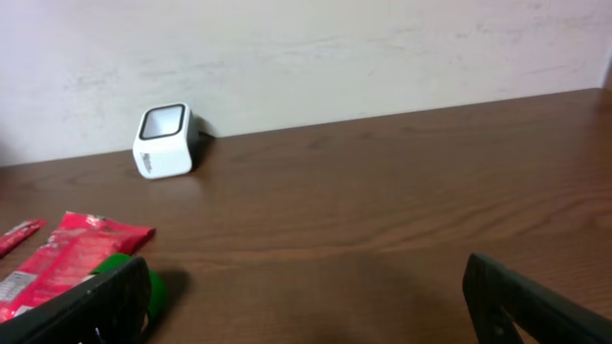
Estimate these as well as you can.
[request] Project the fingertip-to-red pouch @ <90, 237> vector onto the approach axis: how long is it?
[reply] 8.2 inches
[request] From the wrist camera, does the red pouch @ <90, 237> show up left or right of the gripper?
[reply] Left
